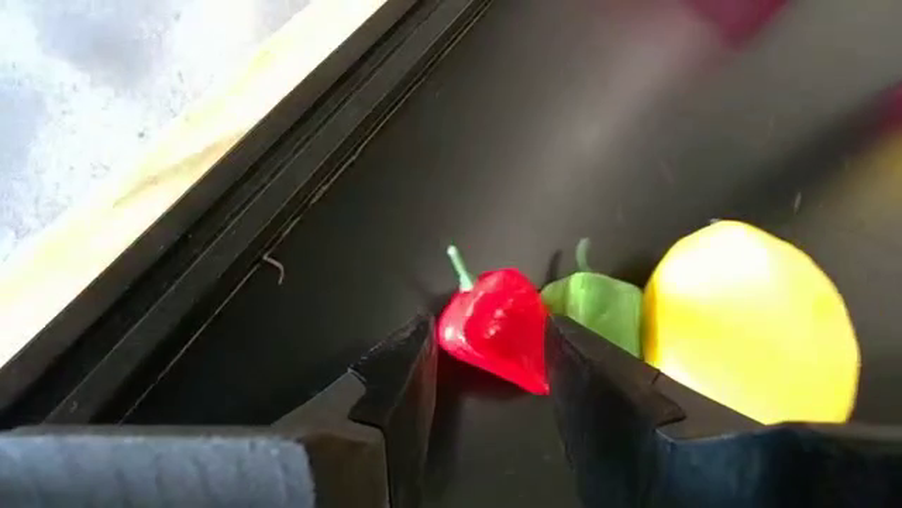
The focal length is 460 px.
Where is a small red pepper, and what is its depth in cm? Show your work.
Position in the image: (493, 316)
Edge pixels: (480, 367), (517, 269)
Size in pixels = √((517 − 480)² + (367 − 269)²) = 105 px
True size ≈ 2.7 cm
Distance = focal length × true size / size in pixels = 460 × 2.7 / 105 = 11.8 cm
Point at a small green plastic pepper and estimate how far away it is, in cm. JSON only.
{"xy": [599, 301], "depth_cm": 12.6}
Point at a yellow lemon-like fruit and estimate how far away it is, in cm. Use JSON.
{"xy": [747, 323], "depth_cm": 12.1}
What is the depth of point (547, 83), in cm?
17.0
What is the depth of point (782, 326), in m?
0.119
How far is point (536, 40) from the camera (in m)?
0.174
